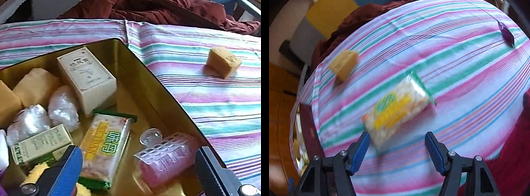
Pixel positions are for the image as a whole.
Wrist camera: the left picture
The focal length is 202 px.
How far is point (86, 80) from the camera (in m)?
0.26
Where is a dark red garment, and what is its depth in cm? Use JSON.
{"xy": [172, 5], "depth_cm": 59.6}
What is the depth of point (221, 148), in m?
0.25
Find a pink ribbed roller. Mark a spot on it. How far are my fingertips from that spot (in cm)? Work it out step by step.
Where the fingertips would meet: at (137, 146), depth ≈ 13.1 cm
Pink ribbed roller: at (165, 160), depth ≈ 19.4 cm
Ahead = object depth - fingertip depth = 19.4 - 13.1 = 6.3 cm
Right of the fingertips ≈ 2.8 cm
Down from the fingertips ≈ 3.1 cm
Total distance = sqrt(ahead^2 + right^2 + down^2) = sqrt(6.3^2 + 2.8^2 + 3.1^2) = 7.6 cm
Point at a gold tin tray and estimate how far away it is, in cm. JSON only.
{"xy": [165, 91], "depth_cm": 25.3}
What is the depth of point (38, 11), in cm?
90.7
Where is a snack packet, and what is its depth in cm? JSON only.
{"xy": [104, 150], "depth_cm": 21.4}
